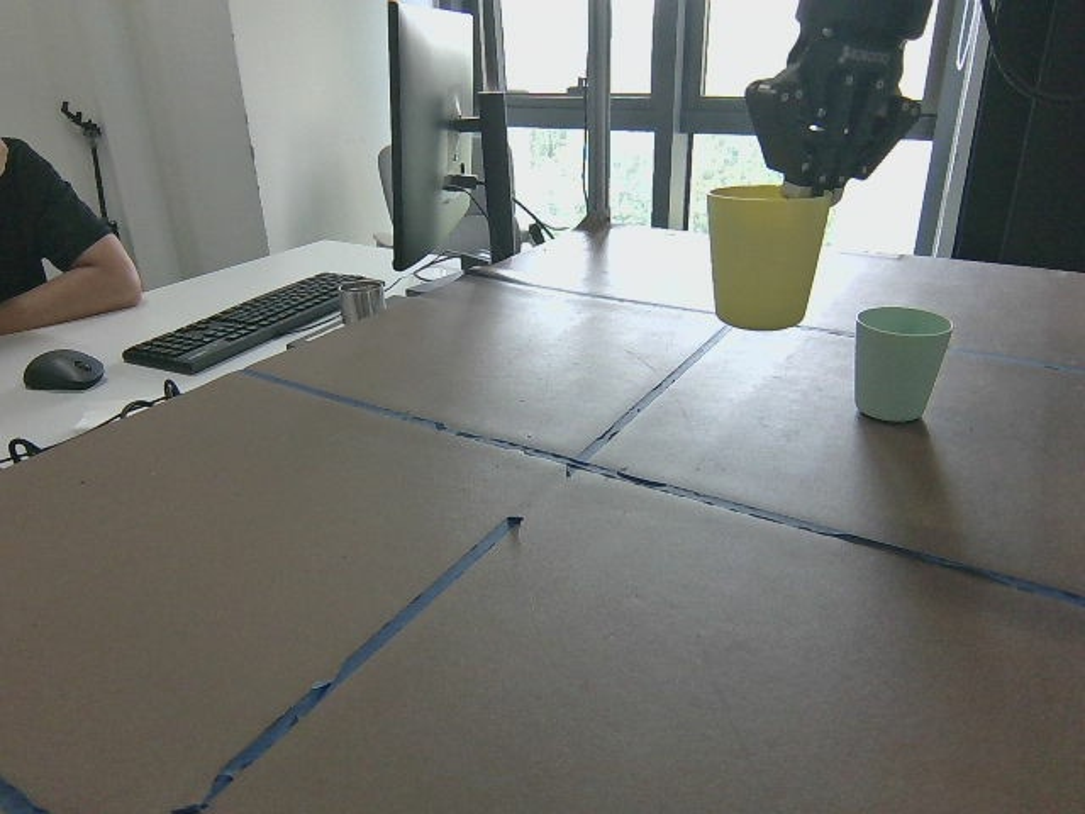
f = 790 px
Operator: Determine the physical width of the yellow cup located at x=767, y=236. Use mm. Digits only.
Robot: 66
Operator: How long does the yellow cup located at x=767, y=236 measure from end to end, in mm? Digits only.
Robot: 94
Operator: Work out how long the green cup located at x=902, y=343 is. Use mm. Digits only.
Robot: 102
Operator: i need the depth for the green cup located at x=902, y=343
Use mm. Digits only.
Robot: 632
